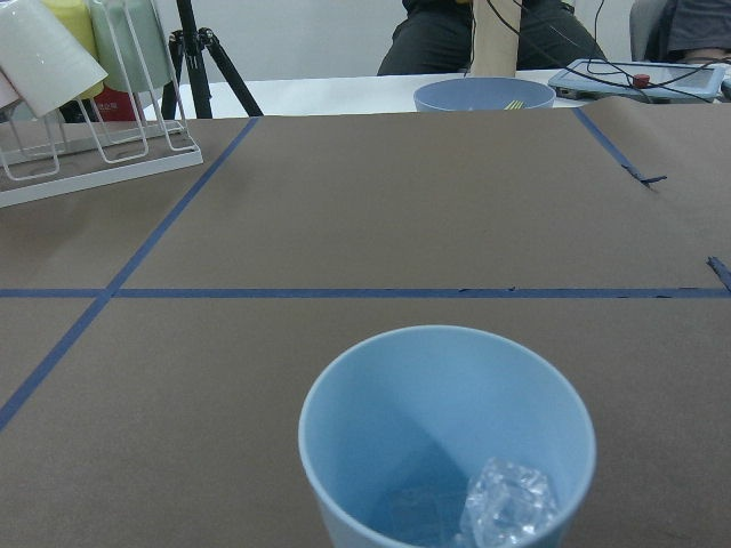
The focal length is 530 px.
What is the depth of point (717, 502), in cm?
20.9
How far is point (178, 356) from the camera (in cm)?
30.1
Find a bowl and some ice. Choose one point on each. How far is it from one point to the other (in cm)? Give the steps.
Bowl: pixel (471, 91), depth ≈ 83.3 cm
Ice: pixel (511, 501), depth ≈ 17.3 cm
Gap across the image ≈ 38.2 cm
Depth gap = 83.3 − 17.3 = 66.0 cm
Total distance = √(gap across the image² + depth gap²) = √(38.2² + 66.0²) = 76.3 cm
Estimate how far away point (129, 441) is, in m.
0.25
